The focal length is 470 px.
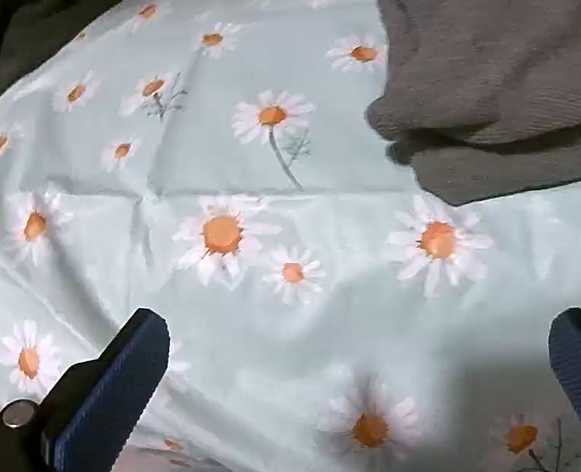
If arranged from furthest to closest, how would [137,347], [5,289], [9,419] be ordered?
[5,289] > [137,347] > [9,419]

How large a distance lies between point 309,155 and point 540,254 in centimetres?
18.4

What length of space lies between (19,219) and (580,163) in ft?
1.50

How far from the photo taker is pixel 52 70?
1.530 feet

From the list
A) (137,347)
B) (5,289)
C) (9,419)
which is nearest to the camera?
(9,419)

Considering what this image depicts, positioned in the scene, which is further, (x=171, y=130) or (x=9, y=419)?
(x=171, y=130)

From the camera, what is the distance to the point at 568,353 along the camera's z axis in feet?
0.32

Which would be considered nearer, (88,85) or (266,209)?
(266,209)

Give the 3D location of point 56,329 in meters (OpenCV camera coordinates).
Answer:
(-0.201, 0.082, 0.362)

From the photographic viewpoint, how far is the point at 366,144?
0.35 meters

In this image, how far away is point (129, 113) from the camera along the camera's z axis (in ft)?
1.34

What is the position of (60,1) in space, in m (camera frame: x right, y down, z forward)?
(-0.319, -0.297, 0.517)

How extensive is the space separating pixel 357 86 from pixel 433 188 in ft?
0.38

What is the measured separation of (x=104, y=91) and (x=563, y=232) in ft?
1.40

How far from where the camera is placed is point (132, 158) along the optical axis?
380mm

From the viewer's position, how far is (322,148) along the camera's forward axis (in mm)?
353

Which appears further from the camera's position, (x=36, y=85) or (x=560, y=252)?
(x=36, y=85)

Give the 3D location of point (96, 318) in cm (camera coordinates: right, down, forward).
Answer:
(-15.4, 6.6, 34.7)

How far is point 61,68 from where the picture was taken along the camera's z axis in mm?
464

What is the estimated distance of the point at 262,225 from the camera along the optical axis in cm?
33.2

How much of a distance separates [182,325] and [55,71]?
1.110 ft

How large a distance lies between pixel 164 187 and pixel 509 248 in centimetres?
26.1

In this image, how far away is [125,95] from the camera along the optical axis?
16.65 inches
